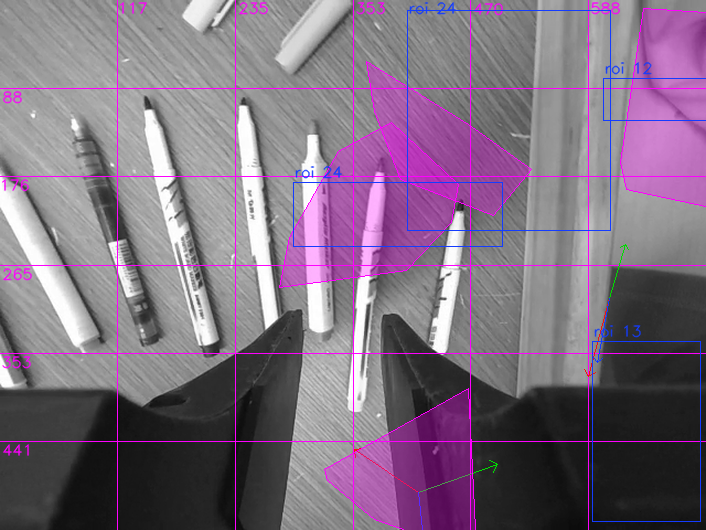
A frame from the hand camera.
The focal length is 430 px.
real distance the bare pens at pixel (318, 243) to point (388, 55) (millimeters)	97
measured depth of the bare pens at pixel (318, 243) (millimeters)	218
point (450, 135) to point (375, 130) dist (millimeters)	37
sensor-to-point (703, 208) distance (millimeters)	215
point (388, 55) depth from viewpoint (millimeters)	208
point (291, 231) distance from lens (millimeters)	226
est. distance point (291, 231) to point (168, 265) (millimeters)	69
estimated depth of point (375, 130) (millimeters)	215
